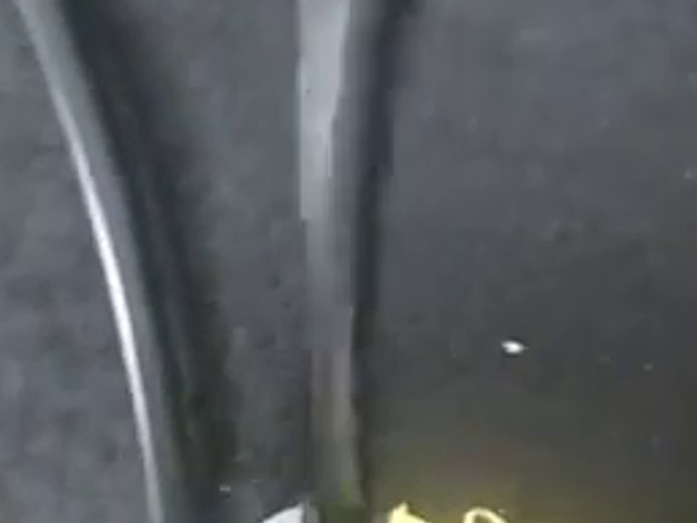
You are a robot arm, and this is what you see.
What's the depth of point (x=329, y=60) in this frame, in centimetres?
The depth is 9.9 cm.

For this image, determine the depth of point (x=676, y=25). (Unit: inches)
Roughly 3.9 in from the viewpoint.

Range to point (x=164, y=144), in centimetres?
10.0 cm from the camera.

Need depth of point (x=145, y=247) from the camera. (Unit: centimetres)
Approximately 10.3 cm.

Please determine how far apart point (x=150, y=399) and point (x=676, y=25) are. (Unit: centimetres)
Straight line: 5.3 cm.

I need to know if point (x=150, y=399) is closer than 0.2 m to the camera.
yes

